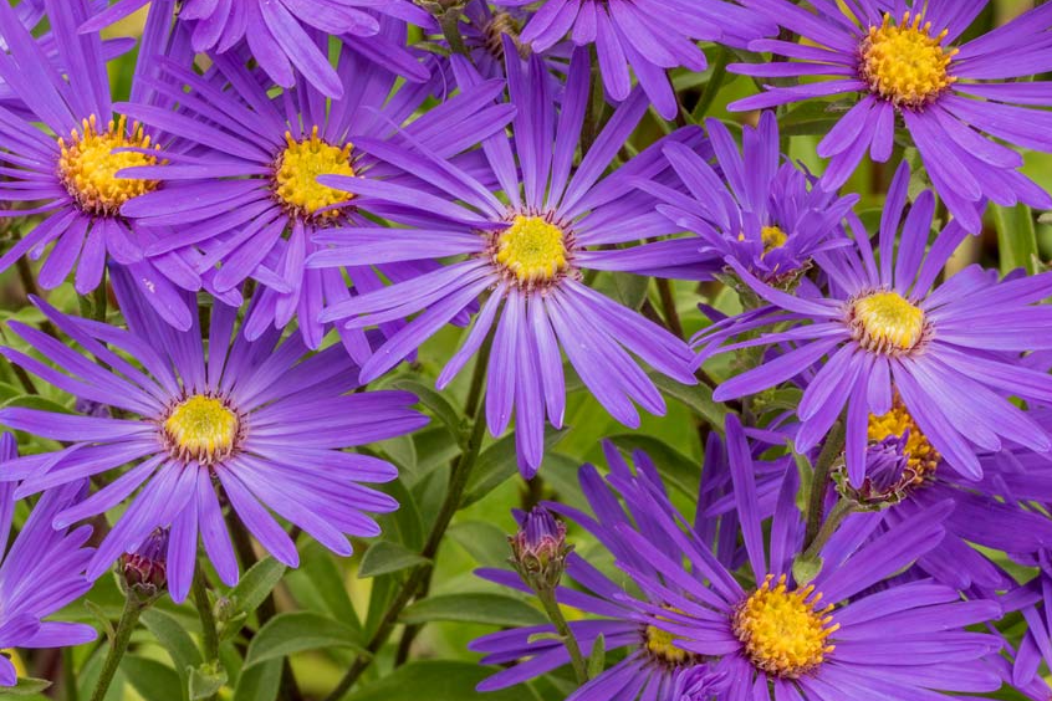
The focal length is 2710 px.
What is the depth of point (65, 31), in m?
0.303
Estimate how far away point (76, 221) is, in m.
0.298
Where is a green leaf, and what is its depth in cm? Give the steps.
Location: (299, 636)
Edge pixels: (248, 648), (352, 629)
Apparent size = √((352 - 248)² + (648 - 629)²) = 106 px
Physical size ≈ 1.3 cm
Depth = focal length · physical size / apparent size = 2710 · 1.3 / 106 = 33.2 cm
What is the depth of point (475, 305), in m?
0.298
